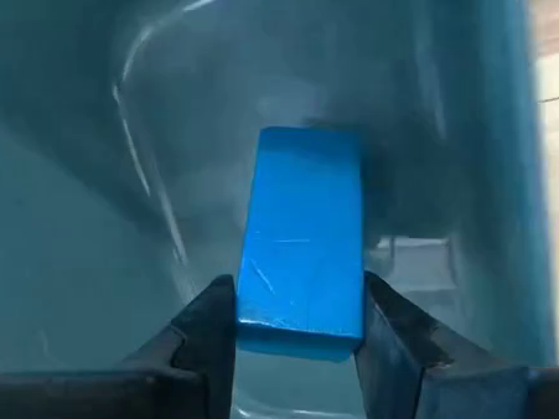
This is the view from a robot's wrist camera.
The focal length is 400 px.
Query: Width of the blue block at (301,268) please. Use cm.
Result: 2.8 cm
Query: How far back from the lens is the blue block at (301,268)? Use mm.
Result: 96 mm
